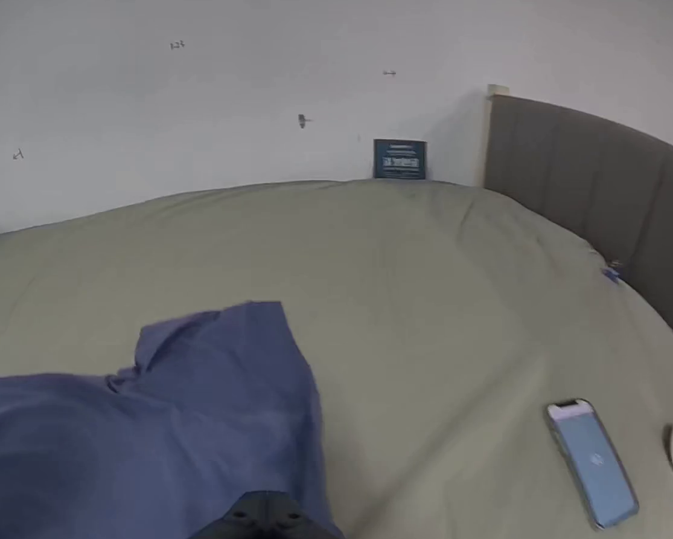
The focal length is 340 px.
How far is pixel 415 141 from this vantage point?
108.5 centimetres

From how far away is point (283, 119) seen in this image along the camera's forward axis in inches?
38.93

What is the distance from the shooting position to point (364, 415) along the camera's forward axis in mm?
300

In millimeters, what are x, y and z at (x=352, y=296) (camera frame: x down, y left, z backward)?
(36, -22, -465)

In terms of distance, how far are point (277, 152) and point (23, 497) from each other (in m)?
1.038

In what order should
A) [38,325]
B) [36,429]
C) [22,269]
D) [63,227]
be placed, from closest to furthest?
[36,429]
[38,325]
[22,269]
[63,227]

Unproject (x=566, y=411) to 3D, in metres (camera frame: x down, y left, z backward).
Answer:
(0.135, -0.261, -0.306)

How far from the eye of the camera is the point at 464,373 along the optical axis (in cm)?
35.1

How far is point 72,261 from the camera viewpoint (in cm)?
57.8

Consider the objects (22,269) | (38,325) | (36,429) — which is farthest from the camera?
(22,269)

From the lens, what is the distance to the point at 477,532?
0.204 metres

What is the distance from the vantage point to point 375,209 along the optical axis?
766 millimetres

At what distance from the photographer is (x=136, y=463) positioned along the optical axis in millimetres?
204

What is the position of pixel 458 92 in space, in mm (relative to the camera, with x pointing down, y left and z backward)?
(-591, -413, -1023)

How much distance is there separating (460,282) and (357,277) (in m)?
0.157

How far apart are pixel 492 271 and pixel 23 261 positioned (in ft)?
3.309

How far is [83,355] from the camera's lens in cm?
33.8

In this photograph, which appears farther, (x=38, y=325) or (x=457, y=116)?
(x=457, y=116)

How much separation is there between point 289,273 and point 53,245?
66.0 cm

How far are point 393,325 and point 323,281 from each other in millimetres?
130

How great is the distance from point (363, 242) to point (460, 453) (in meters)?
0.408

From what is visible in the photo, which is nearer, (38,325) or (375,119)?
(38,325)
